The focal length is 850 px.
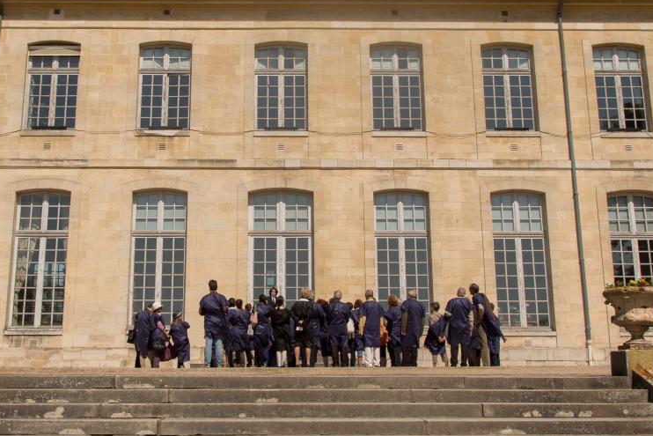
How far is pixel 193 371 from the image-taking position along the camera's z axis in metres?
10.8

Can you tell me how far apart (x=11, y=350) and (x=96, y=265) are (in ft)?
7.19

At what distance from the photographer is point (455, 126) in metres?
17.7

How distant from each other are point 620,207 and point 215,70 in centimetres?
877

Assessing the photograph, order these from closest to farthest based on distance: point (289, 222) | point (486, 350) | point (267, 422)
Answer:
point (267, 422) < point (486, 350) < point (289, 222)

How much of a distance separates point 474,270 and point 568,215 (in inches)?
89.2

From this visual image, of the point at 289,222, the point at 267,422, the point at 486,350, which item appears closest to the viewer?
the point at 267,422

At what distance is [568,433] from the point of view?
916 centimetres

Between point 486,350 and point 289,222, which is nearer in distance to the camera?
point 486,350

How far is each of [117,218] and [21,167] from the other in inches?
87.6

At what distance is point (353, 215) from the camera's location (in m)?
17.1

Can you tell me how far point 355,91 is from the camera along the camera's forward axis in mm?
17683

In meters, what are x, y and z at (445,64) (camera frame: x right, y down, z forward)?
(2.51, -3.23, 17.97)

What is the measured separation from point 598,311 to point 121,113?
10.3 meters

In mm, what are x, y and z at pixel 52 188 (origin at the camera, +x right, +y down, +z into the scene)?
(-5474, -594, 16759)

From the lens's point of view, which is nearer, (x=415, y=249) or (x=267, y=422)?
(x=267, y=422)

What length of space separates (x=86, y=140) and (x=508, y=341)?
30.2 ft

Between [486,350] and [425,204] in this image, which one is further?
[425,204]

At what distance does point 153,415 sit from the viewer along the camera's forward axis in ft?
30.3

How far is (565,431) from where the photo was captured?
9.17 meters

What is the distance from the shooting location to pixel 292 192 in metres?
17.3

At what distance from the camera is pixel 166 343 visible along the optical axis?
1374 cm

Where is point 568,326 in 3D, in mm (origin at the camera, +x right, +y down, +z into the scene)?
(4629, 2065, 16807)
